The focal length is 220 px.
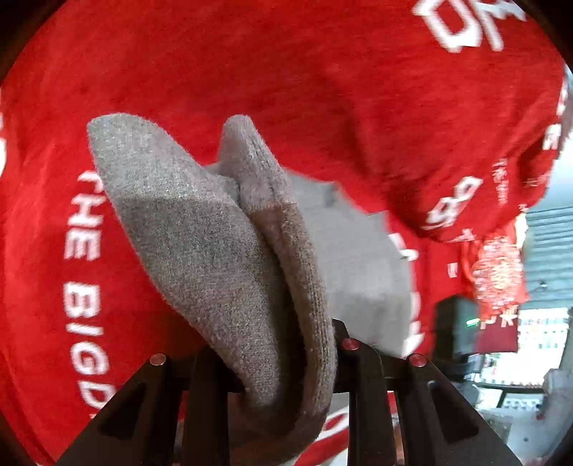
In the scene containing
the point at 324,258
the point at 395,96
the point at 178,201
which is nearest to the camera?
the point at 178,201

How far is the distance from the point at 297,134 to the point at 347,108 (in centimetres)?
5.6

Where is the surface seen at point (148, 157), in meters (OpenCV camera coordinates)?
(-0.047, -0.029, 0.060)

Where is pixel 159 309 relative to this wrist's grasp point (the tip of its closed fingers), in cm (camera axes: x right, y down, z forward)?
(-10.5, 1.9, 2.3)

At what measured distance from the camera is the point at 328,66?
122 mm

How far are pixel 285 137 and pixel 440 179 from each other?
0.239 meters

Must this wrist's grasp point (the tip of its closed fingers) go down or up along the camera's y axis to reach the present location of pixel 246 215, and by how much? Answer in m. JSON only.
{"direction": "up", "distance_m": 0.045}

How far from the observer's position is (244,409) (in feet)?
0.250

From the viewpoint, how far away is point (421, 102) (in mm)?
152

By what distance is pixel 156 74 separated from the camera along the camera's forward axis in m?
0.105

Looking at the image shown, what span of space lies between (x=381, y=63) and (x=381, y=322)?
1.044ft

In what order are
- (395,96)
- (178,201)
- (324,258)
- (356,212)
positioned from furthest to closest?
(356,212) > (324,258) > (395,96) > (178,201)

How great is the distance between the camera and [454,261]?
614 mm

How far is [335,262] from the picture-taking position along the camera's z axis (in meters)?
0.263

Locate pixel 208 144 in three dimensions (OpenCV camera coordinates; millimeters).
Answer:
(-73, -92, 182)

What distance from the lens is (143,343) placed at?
14.0 centimetres

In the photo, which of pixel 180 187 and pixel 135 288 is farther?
pixel 135 288

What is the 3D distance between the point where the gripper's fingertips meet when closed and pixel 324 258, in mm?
132

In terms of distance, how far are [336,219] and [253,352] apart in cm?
22.9

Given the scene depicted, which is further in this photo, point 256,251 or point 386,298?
point 386,298

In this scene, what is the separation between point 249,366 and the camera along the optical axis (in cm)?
7.1

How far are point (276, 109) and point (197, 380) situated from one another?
190mm

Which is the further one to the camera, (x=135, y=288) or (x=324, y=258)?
(x=324, y=258)

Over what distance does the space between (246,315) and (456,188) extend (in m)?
0.380

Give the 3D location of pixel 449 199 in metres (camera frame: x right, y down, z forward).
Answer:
(0.282, -0.077, 0.306)

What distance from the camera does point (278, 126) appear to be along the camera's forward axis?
7.14 inches

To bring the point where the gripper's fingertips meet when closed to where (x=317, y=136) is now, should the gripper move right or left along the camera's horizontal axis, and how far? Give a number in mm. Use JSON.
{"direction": "right", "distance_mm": 29}
